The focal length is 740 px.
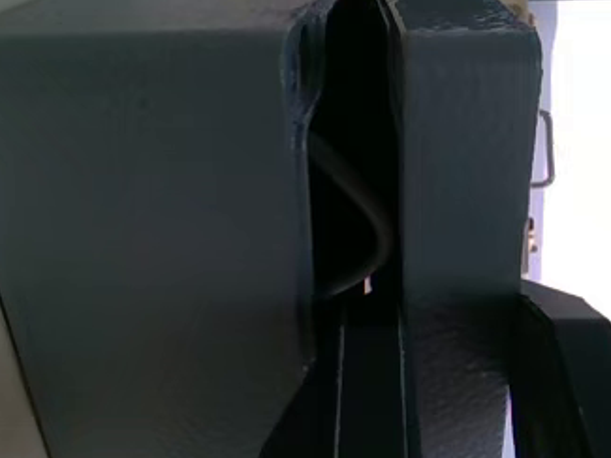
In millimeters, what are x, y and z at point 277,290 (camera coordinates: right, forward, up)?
(-3, 89, -7)

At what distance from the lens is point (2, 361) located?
9.4 cm

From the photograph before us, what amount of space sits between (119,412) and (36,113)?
0.136ft

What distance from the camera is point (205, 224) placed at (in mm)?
86

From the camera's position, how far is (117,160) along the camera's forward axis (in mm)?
84

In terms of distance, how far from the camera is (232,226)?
3.38 inches

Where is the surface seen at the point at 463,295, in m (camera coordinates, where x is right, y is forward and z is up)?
(0.019, 0.089, -0.008)

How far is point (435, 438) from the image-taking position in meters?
0.10

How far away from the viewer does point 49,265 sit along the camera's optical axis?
0.297ft

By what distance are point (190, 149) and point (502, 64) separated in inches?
1.38

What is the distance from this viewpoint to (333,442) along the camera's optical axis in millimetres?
68

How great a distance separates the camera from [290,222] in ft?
0.28

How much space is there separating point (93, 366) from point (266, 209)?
33mm

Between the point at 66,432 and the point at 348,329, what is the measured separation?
0.145ft

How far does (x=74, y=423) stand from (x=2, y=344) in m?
0.01

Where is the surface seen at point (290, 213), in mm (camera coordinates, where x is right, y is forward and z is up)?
(-2, 84, 2)

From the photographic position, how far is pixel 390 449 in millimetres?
65

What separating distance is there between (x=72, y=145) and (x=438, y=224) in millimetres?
43
